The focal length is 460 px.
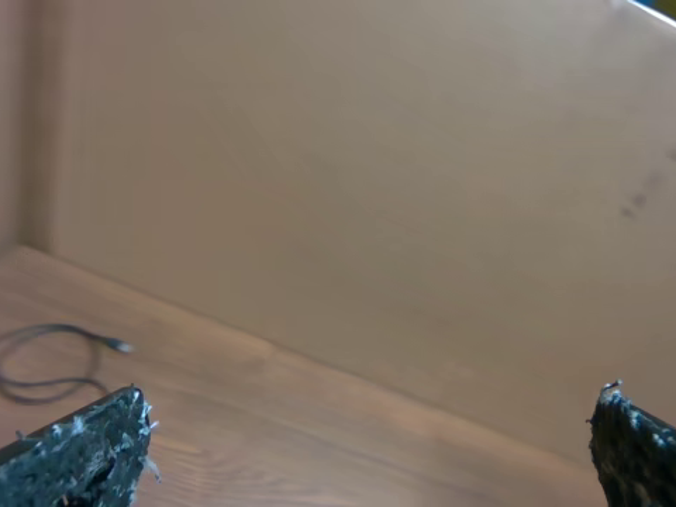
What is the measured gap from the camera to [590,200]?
66.1 centimetres

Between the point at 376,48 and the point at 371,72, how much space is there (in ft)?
0.10

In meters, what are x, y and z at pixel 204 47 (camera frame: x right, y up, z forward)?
(-0.186, 0.292, 0.663)

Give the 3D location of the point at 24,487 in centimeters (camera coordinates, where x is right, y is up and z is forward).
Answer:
(-4.3, -3.2, 6.6)

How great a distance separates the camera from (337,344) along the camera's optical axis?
89.2cm

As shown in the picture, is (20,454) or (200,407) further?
(200,407)

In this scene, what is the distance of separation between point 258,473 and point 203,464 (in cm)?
8.2

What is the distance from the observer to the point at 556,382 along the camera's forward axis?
2.763 feet

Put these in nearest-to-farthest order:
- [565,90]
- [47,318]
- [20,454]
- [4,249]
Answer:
[20,454] < [565,90] < [47,318] < [4,249]

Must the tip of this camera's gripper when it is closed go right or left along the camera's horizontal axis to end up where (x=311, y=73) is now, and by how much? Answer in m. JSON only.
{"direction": "left", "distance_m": 0.043}

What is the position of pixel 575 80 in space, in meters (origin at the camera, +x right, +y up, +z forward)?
(0.319, 0.232, 0.586)

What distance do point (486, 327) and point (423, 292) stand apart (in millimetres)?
136

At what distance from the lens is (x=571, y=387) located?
0.84m

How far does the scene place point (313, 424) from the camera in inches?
31.45

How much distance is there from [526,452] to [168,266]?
0.80m

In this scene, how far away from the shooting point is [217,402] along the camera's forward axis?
0.77 meters

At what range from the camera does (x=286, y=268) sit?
0.83 metres

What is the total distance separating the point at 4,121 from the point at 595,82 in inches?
34.88

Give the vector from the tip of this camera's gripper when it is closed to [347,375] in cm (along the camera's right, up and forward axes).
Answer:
(1.3, -20.9, 81.7)

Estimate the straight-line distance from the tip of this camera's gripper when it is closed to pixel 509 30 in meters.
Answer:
0.61

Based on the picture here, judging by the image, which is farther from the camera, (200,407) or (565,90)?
(200,407)

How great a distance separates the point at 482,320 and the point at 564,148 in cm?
32.8

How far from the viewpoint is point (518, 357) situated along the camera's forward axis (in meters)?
0.83

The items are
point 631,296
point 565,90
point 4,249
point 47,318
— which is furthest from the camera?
point 4,249

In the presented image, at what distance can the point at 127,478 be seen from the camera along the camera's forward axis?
0.09m

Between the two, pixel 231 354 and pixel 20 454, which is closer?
pixel 20 454

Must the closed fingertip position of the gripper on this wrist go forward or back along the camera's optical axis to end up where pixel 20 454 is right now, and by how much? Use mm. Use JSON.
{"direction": "back", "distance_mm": 27}
